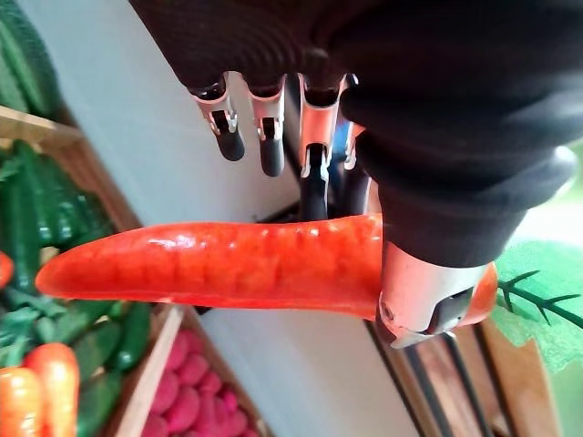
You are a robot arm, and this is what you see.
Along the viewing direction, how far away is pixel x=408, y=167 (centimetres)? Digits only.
6.5
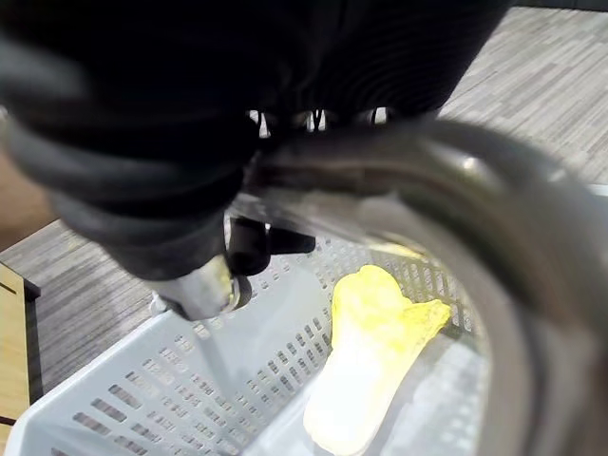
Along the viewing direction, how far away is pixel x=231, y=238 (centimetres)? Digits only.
12.0
